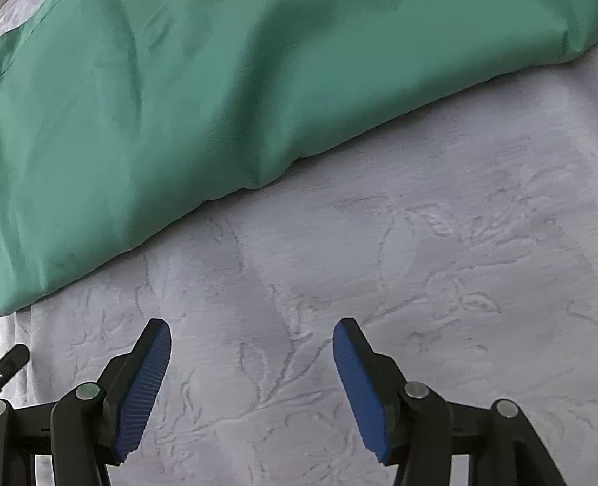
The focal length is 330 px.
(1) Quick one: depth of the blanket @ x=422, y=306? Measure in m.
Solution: It's about 0.134 metres away.
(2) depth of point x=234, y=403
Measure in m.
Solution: Approximately 0.160 metres.
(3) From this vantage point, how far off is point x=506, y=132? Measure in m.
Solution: It's roughly 0.122 metres from the lens.
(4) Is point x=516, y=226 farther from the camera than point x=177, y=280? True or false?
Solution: false
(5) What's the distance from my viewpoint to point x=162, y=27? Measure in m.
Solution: Point x=162, y=27 sits about 0.138 metres away.
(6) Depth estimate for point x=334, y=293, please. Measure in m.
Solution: Approximately 0.146 metres.
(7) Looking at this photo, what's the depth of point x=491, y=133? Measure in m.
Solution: It's 0.124 metres away.
